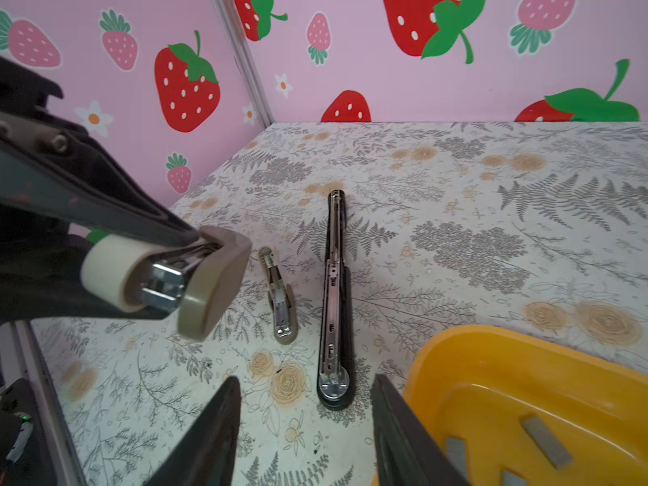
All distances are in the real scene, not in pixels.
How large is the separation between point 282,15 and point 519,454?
2.626 ft

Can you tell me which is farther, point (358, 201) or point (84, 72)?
point (84, 72)

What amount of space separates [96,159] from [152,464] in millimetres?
288

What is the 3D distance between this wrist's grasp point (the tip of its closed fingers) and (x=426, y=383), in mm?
150

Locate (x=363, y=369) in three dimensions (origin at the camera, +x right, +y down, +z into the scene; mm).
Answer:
(37, 116, 273)

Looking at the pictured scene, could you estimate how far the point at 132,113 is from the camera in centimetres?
56.8

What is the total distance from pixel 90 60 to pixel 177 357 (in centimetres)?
56.3

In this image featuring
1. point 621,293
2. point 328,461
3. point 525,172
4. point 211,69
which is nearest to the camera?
point 328,461

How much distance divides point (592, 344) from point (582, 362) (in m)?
0.090

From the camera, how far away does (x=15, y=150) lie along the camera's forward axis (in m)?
0.073

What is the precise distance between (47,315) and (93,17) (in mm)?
680

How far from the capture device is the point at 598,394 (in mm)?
187

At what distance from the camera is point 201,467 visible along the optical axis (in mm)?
61

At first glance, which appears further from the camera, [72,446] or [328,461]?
[72,446]

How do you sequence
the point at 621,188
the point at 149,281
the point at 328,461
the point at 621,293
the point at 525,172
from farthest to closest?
the point at 525,172
the point at 621,188
the point at 621,293
the point at 328,461
the point at 149,281

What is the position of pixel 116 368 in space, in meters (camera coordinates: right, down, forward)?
(-0.276, 0.156, 0.347)

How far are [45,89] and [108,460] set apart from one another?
0.335 meters

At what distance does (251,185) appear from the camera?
588 mm

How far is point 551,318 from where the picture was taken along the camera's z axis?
0.865ft

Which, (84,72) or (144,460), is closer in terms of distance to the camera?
(144,460)

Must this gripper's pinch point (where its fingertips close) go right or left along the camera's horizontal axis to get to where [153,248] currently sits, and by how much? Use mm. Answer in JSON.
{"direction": "left", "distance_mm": 51}

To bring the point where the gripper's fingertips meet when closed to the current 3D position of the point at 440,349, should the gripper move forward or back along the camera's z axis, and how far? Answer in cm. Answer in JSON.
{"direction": "forward", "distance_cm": 11.4}

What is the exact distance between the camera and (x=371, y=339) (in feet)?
0.953

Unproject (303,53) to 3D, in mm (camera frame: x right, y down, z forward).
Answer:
(-51, -437, 657)

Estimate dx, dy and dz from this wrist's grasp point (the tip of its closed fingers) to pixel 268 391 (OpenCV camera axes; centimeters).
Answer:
(-5.1, 9.4, 18.5)

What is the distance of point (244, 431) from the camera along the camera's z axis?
0.260m

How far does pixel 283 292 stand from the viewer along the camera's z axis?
0.334m
